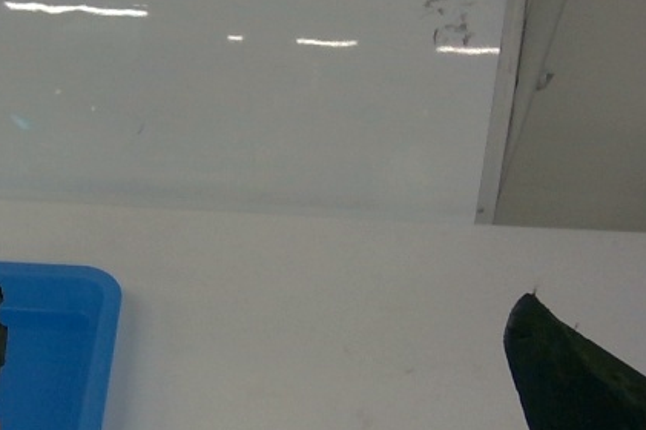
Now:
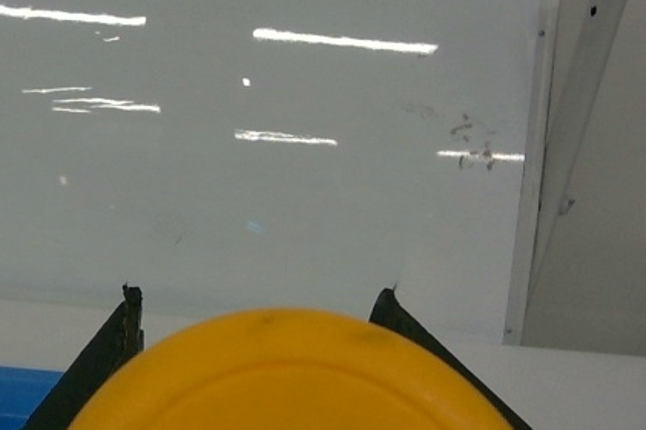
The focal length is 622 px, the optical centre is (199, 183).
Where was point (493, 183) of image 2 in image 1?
[468, 58]
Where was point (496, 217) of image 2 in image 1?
[471, 94]
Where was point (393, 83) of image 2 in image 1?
out of view
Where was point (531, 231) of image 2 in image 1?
[507, 107]
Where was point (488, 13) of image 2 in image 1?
out of view
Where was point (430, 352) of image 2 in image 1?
on the gripper
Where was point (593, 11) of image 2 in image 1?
out of view
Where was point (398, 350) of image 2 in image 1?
on the gripper
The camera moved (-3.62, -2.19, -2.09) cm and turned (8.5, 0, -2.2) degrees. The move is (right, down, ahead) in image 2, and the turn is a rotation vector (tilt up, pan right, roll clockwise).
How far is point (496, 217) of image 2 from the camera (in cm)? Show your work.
Match in image 1: (471, 94)
Lens distortion: small
Corrected for the turn = (471, 94) rotated by (-8.5, 0, 2.2) degrees = (470, 197)
Disparity in x = 470 - 496 = -26 px
Pixels from centre = 470 - 199 = 271 px
Depth = (focal length * move right - pixels from centre * move ahead) / disparity = (622 * (-3.62) - 271 * (-2.09)) / (-26) = (-2251.64 - (-566.39)) / (-26) = -1685.25 / (-26) = 64.8 cm
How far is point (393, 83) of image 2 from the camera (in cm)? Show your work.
Match in image 1: out of view, so can't triangulate
Depth by eye ≈ 63.9 cm
